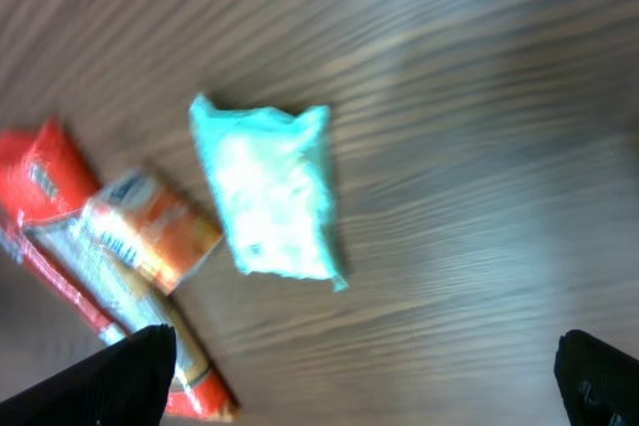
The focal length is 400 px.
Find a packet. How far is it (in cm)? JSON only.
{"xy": [41, 183], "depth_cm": 27.6}
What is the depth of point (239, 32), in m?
0.216
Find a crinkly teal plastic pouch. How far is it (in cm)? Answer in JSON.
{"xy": [261, 146], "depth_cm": 21.3}
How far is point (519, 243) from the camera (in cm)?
22.9
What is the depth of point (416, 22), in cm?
18.9
